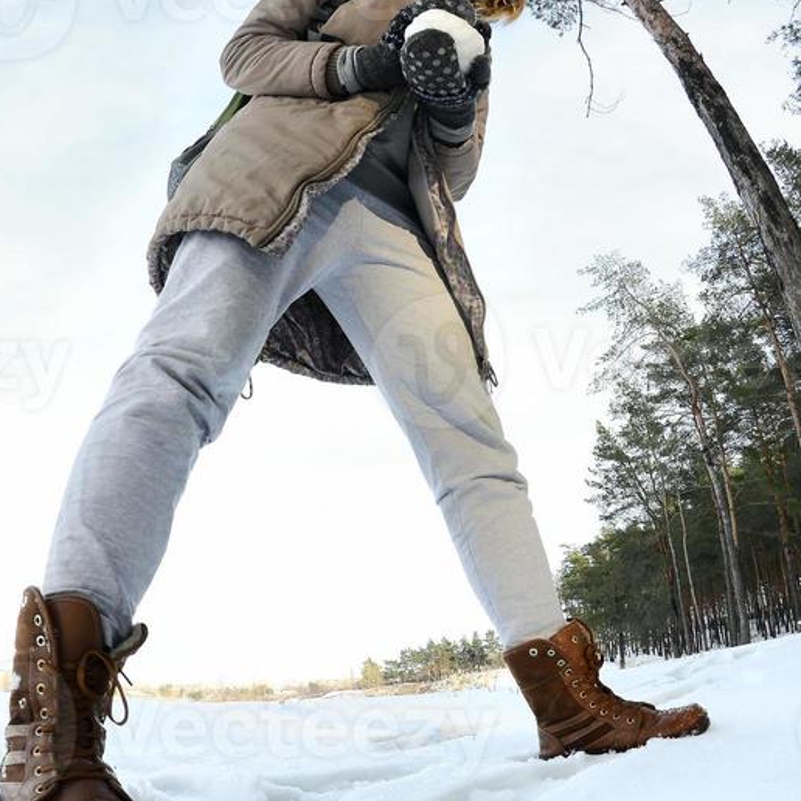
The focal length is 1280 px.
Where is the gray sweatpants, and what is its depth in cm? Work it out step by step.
Position in the image: (219, 370)
Edge pixels: (98, 412), (489, 402)
Size in pixels = sqrt((489 - 98)^2 + (412 - 402)^2) = 391 px
Actual size: about 56.3 cm
Depth = focal length * actual size / size in pixels = 1280 * 56.3 / 391 = 184.3 cm
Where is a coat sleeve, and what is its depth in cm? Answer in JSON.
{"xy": [286, 27], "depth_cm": 203.3}
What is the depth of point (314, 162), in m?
1.85
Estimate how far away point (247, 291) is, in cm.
180.3
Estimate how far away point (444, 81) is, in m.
1.85
